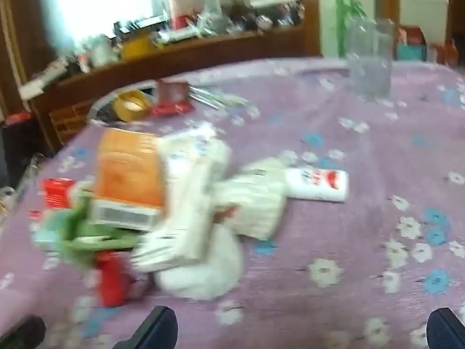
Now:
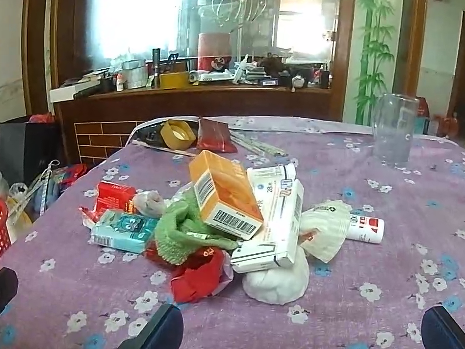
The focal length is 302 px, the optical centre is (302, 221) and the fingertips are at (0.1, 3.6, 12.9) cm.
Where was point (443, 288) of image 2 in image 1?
[426, 258]
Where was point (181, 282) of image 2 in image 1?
[104, 286]
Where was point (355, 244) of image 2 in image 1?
[312, 205]
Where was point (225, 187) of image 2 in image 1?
[119, 172]
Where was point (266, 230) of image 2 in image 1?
[173, 216]
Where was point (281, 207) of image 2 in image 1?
[193, 181]
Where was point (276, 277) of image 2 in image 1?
[188, 274]
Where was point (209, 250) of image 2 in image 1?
[104, 253]
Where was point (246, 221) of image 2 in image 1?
[139, 212]
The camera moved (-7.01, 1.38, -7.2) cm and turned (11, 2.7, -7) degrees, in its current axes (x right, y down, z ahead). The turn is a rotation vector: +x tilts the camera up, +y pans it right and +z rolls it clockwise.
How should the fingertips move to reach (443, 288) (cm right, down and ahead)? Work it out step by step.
Match in image 1: (426, 258)
Lens distortion: too large to triangulate
Estimated depth ≈ 30.3 cm
Right of the camera ≈ 15.6 cm
Down from the camera ≈ 7.4 cm
Offset = (right, down, depth) − fingertips = (15.6, 7.4, 30.3) − (0.1, 3.6, 12.9) = (15.5, 3.8, 17.4) cm
Is that point where the fingertips would close? no
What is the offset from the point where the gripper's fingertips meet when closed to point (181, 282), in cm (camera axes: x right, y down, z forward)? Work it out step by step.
Match in image 1: (104, 286)
Lens distortion: too large to triangulate
Estimated depth ≈ 25.4 cm
Right of the camera ≈ -11.0 cm
Down from the camera ≈ 5.6 cm
Offset = (right, down, depth) − fingertips = (-11.0, 5.6, 25.4) − (0.1, 3.6, 12.9) = (-11.1, 2.0, 12.5) cm
Is that point where the fingertips would close? no
